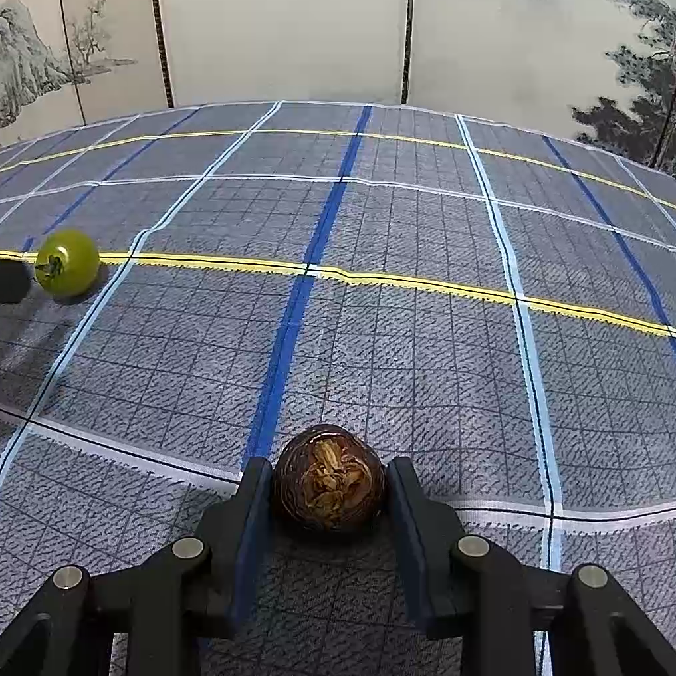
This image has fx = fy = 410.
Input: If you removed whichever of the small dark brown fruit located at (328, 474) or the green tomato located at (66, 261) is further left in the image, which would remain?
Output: The small dark brown fruit.
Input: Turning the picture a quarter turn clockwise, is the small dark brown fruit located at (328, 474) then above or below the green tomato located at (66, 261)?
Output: Below.
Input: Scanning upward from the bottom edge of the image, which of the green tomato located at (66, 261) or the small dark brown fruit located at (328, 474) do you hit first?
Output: The small dark brown fruit.
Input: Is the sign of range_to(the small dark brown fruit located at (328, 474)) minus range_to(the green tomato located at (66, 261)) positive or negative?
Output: Negative.
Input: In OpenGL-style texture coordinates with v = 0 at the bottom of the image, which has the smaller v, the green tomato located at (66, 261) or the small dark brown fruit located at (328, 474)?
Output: The small dark brown fruit.
